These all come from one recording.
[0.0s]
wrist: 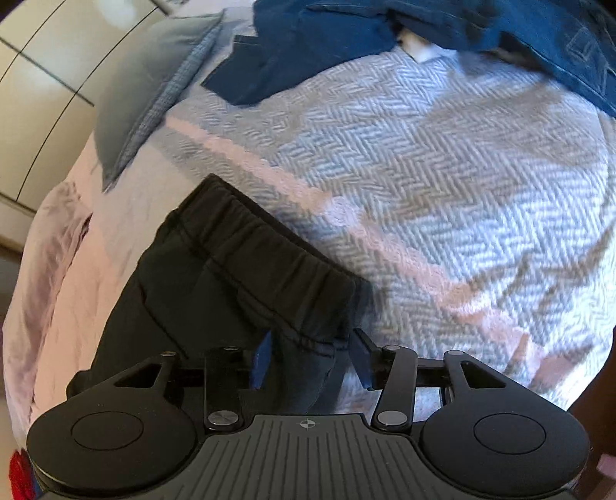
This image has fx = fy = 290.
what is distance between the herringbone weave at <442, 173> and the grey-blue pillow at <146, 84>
54.0 cm
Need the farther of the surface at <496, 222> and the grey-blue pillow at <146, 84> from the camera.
the grey-blue pillow at <146, 84>
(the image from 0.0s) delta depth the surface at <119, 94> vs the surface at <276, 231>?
23.4 cm
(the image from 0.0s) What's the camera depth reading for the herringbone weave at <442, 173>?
17.7 cm
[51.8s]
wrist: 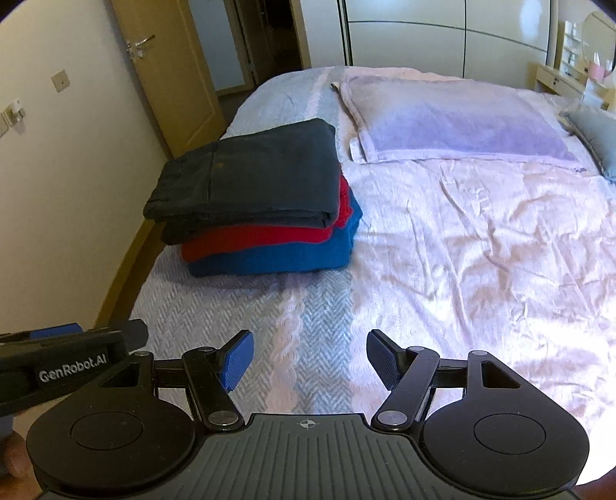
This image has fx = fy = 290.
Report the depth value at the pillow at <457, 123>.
58.3 cm
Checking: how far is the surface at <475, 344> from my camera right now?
34.3 cm
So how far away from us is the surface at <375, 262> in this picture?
45.4 cm
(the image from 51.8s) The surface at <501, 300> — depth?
37.0 cm
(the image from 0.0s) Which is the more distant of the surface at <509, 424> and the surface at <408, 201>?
the surface at <408, 201>
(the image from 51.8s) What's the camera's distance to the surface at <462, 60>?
145.0 cm
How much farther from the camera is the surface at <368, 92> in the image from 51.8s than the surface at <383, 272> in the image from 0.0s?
48.1 cm
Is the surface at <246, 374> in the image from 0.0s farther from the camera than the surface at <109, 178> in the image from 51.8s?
no
